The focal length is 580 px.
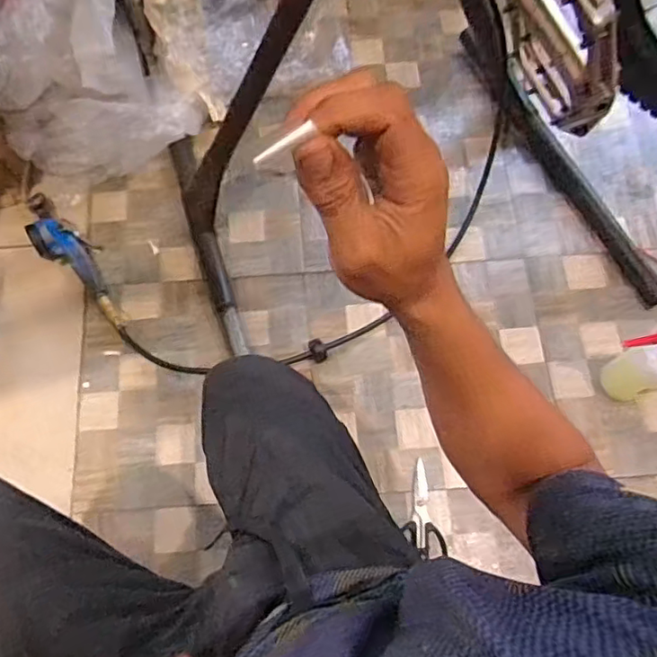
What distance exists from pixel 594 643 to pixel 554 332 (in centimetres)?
85.8

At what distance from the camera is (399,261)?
0.298 metres

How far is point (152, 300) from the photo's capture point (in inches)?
40.93

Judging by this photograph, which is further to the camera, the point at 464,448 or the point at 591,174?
the point at 591,174

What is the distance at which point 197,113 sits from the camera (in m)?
1.083

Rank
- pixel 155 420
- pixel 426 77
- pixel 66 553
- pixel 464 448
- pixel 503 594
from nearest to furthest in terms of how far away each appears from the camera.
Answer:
1. pixel 503 594
2. pixel 464 448
3. pixel 66 553
4. pixel 155 420
5. pixel 426 77

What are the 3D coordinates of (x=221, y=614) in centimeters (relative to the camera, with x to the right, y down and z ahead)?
(-9.9, 26.4, 52.0)

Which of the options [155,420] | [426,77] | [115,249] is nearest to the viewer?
[155,420]

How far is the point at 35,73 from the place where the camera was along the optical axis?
930 mm

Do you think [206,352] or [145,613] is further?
[206,352]

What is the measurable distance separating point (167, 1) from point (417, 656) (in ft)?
3.860

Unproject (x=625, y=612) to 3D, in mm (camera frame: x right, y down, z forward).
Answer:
(129, 124, 256)

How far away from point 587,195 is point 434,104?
358 mm

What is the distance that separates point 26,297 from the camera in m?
1.039

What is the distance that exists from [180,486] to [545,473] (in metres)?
0.653

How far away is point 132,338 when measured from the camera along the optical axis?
1.012 metres

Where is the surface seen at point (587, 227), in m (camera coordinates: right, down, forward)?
(0.478, -0.184, 1.119)

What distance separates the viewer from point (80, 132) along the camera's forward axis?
105.8 centimetres

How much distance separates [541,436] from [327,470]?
0.303m

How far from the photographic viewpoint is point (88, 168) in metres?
1.092

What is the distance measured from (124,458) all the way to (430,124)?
2.941 feet

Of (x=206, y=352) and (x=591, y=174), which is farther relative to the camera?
(x=591, y=174)

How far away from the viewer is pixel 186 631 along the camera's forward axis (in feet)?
1.686
